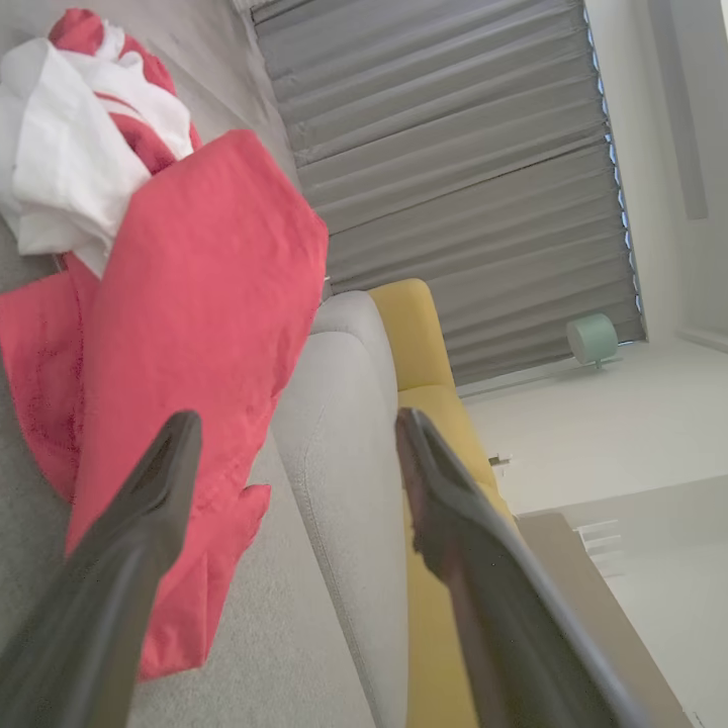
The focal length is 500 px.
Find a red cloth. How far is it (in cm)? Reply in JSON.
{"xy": [139, 345], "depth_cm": 16.4}
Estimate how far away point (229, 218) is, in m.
0.204
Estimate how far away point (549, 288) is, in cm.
345.8
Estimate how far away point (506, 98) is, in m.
3.180
